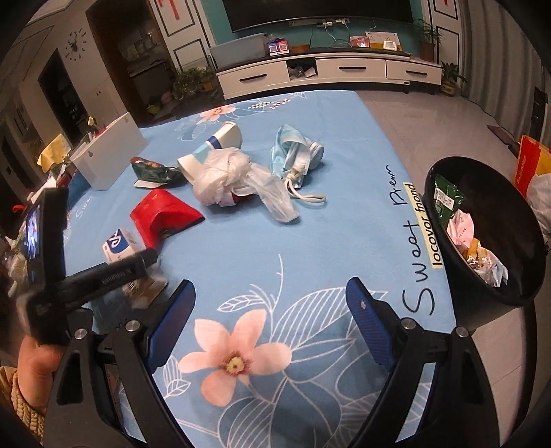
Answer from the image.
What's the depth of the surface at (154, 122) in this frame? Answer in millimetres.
About 2299 millimetres

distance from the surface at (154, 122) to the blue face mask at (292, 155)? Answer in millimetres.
About 2921 millimetres

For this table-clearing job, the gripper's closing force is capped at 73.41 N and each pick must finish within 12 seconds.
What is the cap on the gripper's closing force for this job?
The gripper's closing force is capped at 73.41 N.

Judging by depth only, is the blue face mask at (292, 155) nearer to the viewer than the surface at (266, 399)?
No

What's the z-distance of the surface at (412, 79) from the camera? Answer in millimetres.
About 1220 millimetres

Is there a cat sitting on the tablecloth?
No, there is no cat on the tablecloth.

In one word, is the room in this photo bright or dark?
Bright

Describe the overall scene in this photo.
A gripper is held over a table with a blue floral cloth, with crumpled wrappers and other light litter scattered on it. A black bin holding some wrappers stands to the right of the table. A low white cabinet and a television are in the background of the room.

